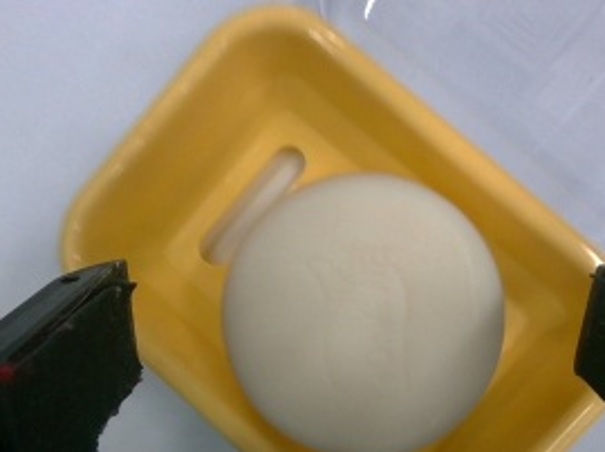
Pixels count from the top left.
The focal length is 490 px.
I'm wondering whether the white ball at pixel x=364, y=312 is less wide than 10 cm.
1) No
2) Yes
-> 2
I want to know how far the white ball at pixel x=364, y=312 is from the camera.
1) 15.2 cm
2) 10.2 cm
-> 2
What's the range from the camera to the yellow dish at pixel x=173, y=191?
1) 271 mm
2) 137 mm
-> 2
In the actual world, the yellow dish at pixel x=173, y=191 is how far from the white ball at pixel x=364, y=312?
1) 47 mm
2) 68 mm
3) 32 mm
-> 2
